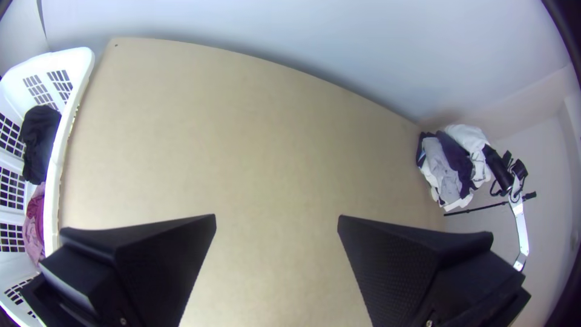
> How far is the surface at (374,235) from where the picture was taken? Answer in a sentence.
The camera sees the surface at (374,235) at a depth of 2.8 inches.
> Work out whether the surface at (144,139) or the surface at (215,115) is the more distant one. Answer in a sentence.
Of the surface at (144,139) and the surface at (215,115), the more distant from the viewpoint is the surface at (215,115).
> The surface at (301,215) closer than the surface at (448,201)?
Yes
> Is the surface at (148,212) at less than 20 inches from the camera?
Yes
> Find the real distance, not the image one, between the surface at (144,139) and the surface at (163,243). Answer in a sentence.
From the surface at (144,139) to the surface at (163,243) it is 11.0 inches.
> Estimate depth: the surface at (163,243). Answer in a sentence.
The surface at (163,243) lies at roughly 2.4 inches from the camera.
> How far apart are the surface at (448,201) and the surface at (374,235) in real space, point to point? Answer in a sentence.
The 3D distance between the surface at (448,201) and the surface at (374,235) comes to 31.0 inches.
